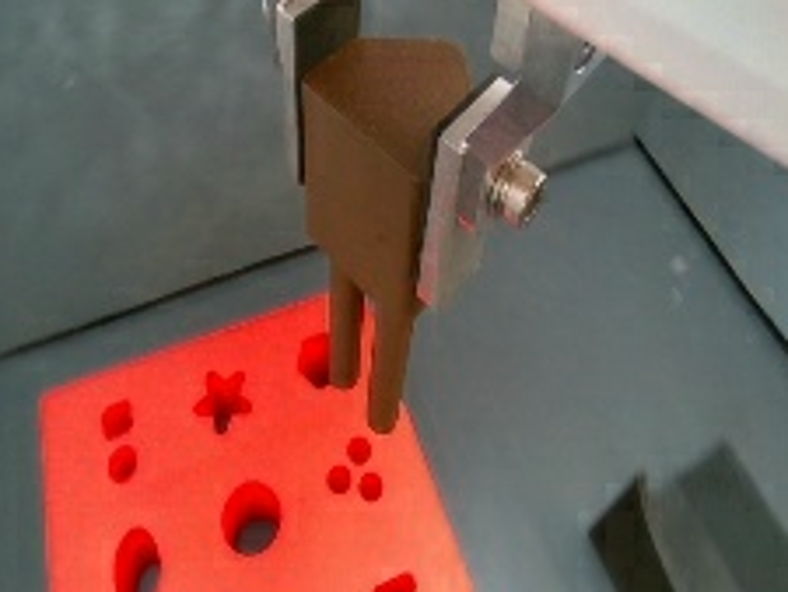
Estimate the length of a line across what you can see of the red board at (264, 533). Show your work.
True size ~ 23.7 cm
Edges: (47, 544), (445, 524)
Size in pixels = sqrt((445 - 47)**2 + (544 - 524)**2) = 399 px
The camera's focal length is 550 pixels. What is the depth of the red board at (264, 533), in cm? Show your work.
Depth = focal length * true size / size in pixels = 550 * 23.7 / 399 = 32.7 cm
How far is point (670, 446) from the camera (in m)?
0.42
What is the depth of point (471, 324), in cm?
46.2
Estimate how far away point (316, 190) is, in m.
0.14
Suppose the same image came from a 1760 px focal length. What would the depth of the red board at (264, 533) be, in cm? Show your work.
Depth = focal length * true size / size in pixels = 1760 * 23.7 / 399 = 104.5 cm
